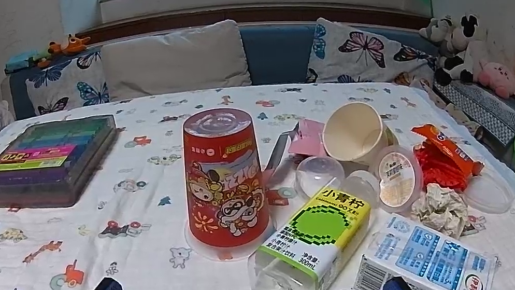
Starting your eye at the upturned red cartoon cup at [228, 184] in the image and moving it to the small yoghurt cup at [398, 175], does your gaze move right or left?
right
Does nudging the small yoghurt cup at [398, 175] on its left side, as the camera sees it, move it closer or farther, relative to the upturned red cartoon cup at [228, 184]?
farther
Scanning this photo from bottom to top, which do you reach first, the bottle at [314, 247] or the upturned red cartoon cup at [228, 184]?
the bottle
